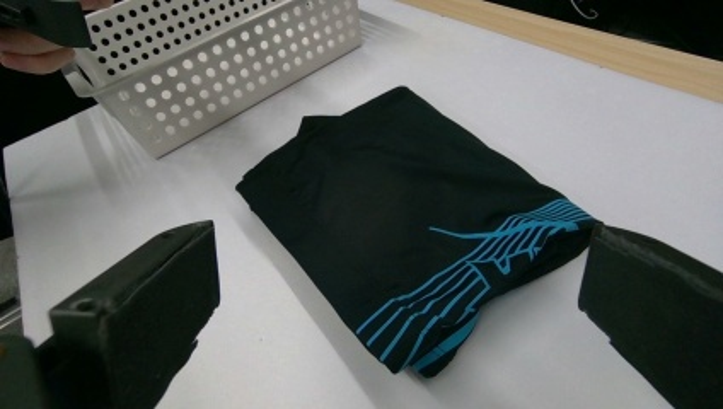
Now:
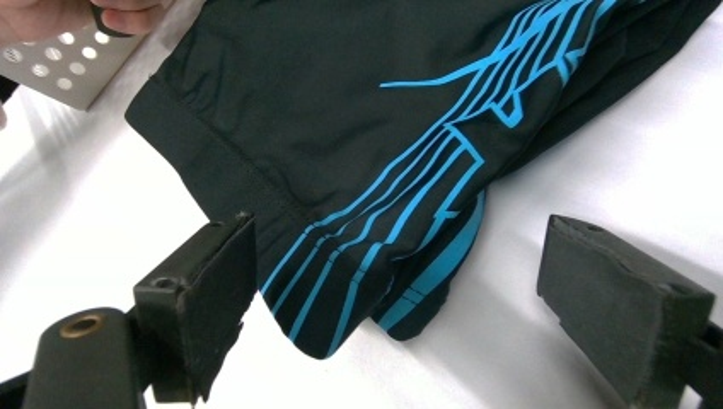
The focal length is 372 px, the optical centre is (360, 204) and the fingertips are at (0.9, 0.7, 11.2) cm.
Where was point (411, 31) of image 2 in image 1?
[450, 203]
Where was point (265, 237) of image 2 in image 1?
[357, 298]
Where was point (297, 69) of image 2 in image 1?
[375, 199]
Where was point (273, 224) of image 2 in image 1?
[362, 292]
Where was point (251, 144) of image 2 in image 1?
[341, 237]
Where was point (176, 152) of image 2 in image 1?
[283, 227]
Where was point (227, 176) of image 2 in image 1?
[325, 253]
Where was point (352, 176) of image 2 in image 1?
[411, 276]
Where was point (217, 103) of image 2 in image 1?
[316, 205]
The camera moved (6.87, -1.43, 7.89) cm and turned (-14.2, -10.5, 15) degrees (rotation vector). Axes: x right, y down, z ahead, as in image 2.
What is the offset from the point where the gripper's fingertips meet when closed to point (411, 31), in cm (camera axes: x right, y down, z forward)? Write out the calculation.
Same point in image 1: (450, 203)
Lens distortion: small
Corrected for the turn = (450, 203) rotated by (14.2, 10.5, -15) degrees = (515, 71)
Shift in x = 515 − 411 = 104 px
Pixels from centre = 515 − 360 = 155 px
Depth = (focal length × move right − pixels from centre × move ahead) ÷ shift = (372 × 6.87 − 155 × 7.89) ÷ 104 = (2555.64 − 1222.95) ÷ 104 = 1332.69 ÷ 104 = 12.8 cm
Right of the camera = (x − centre x) × depth ÷ focal length = (411 − 360) × 12.8 ÷ 372 = 1.8 cm
Down from the camera = (y − centre y) × depth ÷ focal length = (31 − 204) × 12.8 ÷ 372 = -6.0 cm
Offset = (right, down, depth) − fingertips = (1.8, -6.0, 12.8) − (0.9, 0.7, 11.2) = (0.9, -6.7, 1.6) cm
Would the fingertips close on that exact spot? no
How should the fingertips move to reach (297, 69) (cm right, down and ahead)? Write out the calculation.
Same point in image 1: (375, 199)
Lens distortion: small
Corrected for the turn = (375, 199) rotated by (14.2, 10.5, -15) degrees = (431, 91)
Shift in x = 431 − 297 = 134 px
Pixels from centre = 431 − 360 = 71 px
Depth = (focal length × move right − pixels from centre × move ahead) ÷ shift = (372 × 6.87 − 71 × 7.89) ÷ 134 = (2555.64 − 560.19) ÷ 134 = 1995.45 ÷ 134 = 14.9 cm
Right of the camera = (x − centre x) × depth ÷ focal length = (297 − 360) × 14.9 ÷ 372 = -2.5 cm
Down from the camera = (y − centre y) × depth ÷ focal length = (69 − 204) × 14.9 ÷ 372 = -5.4 cm
Offset = (right, down, depth) − fingertips = (-2.5, -5.4, 14.9) − (0.9, 0.7, 11.2) = (-3.4, -6.1, 3.7) cm
Would the fingertips close on that exact spot? no
